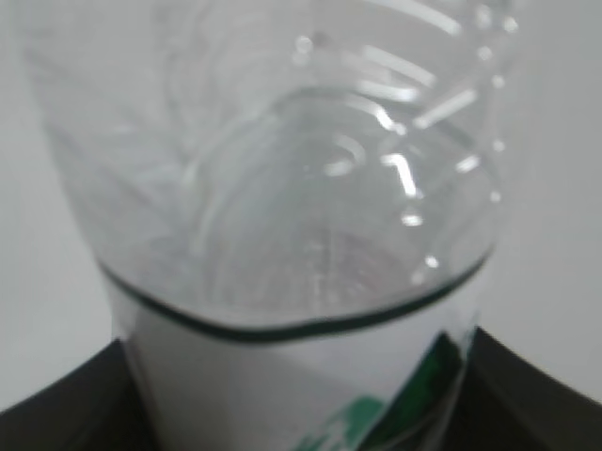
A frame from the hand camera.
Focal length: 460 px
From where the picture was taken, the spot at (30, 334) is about 187 millimetres away.
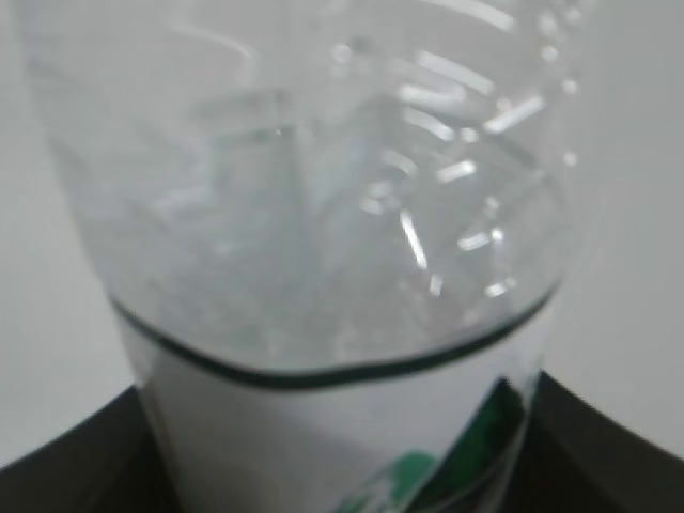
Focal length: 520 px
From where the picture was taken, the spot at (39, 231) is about 314 millimetres away.
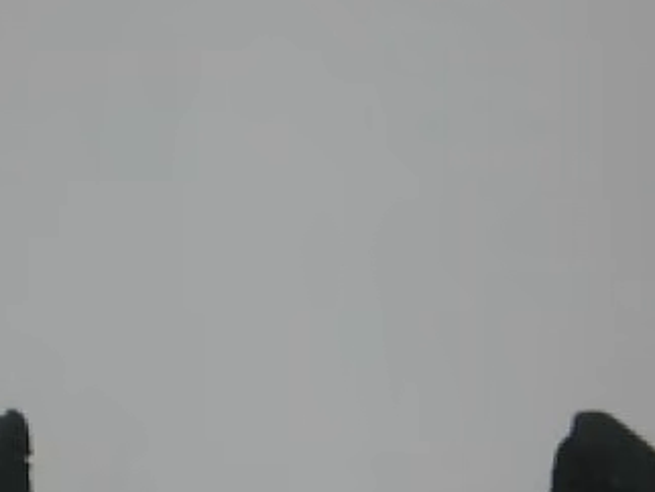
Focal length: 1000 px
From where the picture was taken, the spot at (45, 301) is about 449 millimetres away.
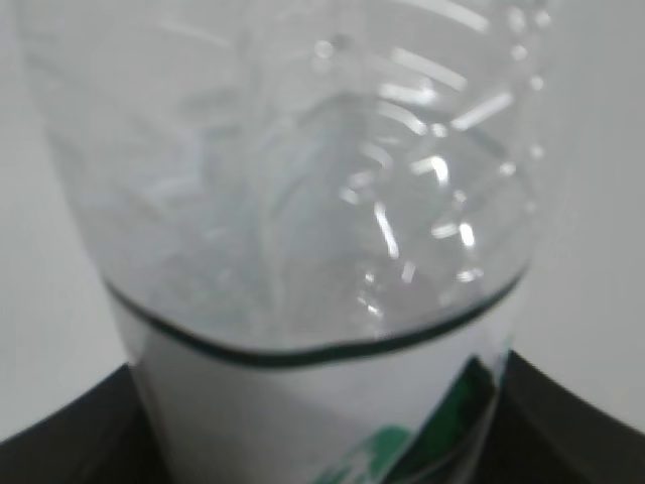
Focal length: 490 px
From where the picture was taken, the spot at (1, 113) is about 264 millimetres away.
